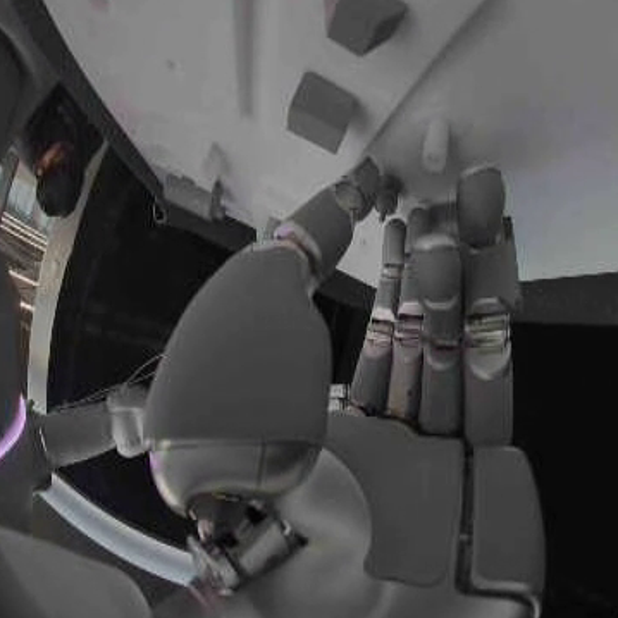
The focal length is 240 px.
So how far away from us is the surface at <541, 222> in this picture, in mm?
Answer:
84 mm
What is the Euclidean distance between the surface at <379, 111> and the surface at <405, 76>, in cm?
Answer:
1.7 cm
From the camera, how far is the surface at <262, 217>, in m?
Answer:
0.224 m
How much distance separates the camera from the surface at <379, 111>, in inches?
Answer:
2.8 in
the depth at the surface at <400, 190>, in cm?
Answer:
12.3 cm
